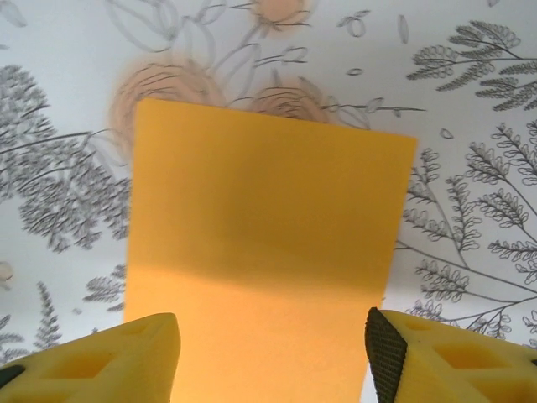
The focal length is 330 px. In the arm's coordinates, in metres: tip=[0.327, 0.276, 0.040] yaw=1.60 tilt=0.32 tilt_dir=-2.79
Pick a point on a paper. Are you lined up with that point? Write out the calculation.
Paper: at (268, 227)
Where the gripper would land: (281, 289)
Offset right in the image: about -0.004 m
Offset up in the image: about 0.023 m
Image right, in the arm's axes = (cos(yaw), sin(yaw)) = (cos(1.60), sin(1.60)) = (-0.029, 1.000)
Image up, in the arm's axes = (-sin(yaw), cos(yaw)) = (-1.000, -0.029)
Move = offset right * image right + offset up * image up = -0.004 * (-0.029, 1.000) + 0.023 * (-1.000, -0.029) = (-0.023, -0.005) m
New position = tip + move = (0.327, 0.276) + (-0.023, -0.005) = (0.304, 0.271) m
Distance to move = sqrt((-0.023)^2 + (-0.005)^2) = 0.024 m
Lined up (within 0.02 m)? 0.024 >= 0.02, so no
